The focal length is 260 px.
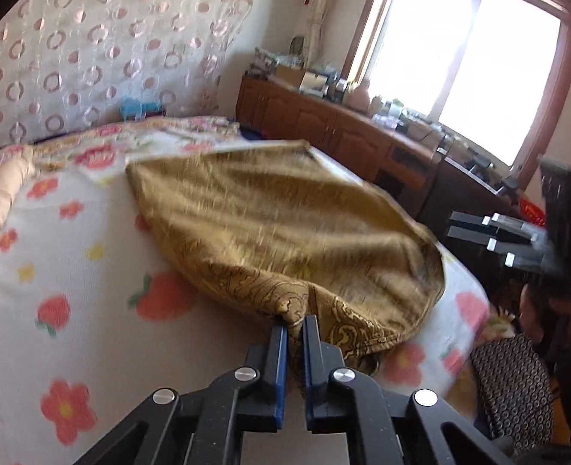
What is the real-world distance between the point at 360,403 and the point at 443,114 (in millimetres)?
1806

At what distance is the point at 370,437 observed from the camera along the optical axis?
0.151 ft

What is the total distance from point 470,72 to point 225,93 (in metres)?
1.845

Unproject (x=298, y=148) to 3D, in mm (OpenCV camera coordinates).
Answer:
(20, -134, 405)

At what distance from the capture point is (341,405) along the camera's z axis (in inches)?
2.50

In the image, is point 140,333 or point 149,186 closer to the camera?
point 140,333

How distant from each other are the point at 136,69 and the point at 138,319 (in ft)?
6.586

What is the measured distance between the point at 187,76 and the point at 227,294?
2089mm

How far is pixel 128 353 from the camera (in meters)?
0.141

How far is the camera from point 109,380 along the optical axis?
0.397 ft

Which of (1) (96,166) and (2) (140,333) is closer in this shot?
(2) (140,333)

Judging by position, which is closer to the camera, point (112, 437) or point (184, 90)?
point (112, 437)

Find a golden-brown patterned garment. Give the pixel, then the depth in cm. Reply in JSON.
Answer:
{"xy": [267, 227], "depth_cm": 25.1}

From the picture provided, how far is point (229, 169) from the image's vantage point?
30.9 cm

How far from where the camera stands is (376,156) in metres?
1.299

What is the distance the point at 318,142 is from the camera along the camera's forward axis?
1569 millimetres

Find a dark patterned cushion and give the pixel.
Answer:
[512,390]

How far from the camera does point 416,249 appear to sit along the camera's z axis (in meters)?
0.257

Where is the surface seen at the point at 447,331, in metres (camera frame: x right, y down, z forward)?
(0.177, 0.105, 0.235)

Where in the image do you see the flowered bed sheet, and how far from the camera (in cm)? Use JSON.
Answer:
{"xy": [67, 270], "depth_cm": 17.1}
